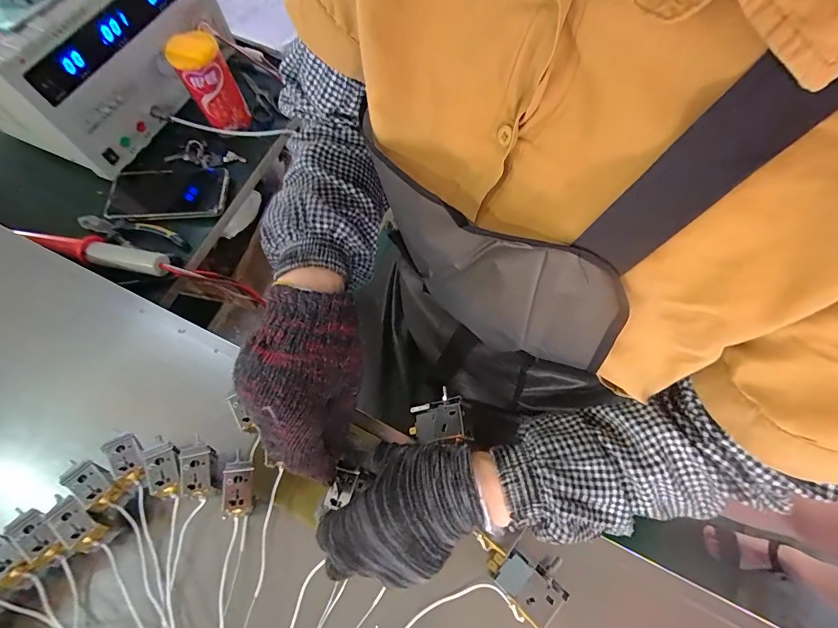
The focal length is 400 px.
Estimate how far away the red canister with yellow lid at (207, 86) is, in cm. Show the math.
Edge pixels: (183, 32), (230, 130)
Physical size ≈ 15.7 cm
Apparent size = √((230 − 183)² + (130 − 32)²) = 109 px
Distance from the camera = focal length × physical size ÷ apparent size = 400 × 15.7 ÷ 109 = 57.6 cm
